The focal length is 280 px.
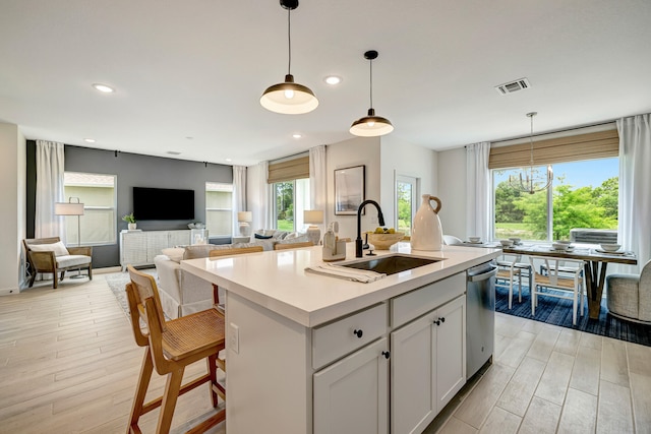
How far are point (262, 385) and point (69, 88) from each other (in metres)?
3.65

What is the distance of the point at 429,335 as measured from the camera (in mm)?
1459

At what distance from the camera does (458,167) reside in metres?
5.59

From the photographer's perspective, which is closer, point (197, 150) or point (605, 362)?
point (605, 362)

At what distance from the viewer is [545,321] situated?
3.16 metres

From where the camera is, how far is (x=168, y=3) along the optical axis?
1.75 m

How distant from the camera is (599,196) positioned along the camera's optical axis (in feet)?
14.0

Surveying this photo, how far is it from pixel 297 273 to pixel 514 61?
102 inches

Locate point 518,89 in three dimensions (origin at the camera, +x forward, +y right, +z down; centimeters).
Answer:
(296, 202, -134)

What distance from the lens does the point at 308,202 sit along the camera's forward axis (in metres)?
6.58

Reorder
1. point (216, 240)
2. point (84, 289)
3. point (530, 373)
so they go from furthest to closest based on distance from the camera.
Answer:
1. point (216, 240)
2. point (84, 289)
3. point (530, 373)

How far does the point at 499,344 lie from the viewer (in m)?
2.63

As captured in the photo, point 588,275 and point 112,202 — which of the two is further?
point 112,202

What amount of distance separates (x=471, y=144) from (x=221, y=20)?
4.84 metres

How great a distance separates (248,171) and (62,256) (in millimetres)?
4394

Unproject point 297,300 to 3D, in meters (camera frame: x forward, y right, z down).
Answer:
(0.94, -0.09, 0.28)

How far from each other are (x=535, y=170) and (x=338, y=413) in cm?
537

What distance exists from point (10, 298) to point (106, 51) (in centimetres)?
409

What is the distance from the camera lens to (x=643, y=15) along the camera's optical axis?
1834mm

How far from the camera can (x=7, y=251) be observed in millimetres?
4168

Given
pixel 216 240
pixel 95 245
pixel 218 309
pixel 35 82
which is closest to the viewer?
pixel 218 309

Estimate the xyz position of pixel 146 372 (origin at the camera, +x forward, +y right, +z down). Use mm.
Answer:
(1460, -926, 807)

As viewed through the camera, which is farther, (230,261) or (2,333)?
(2,333)
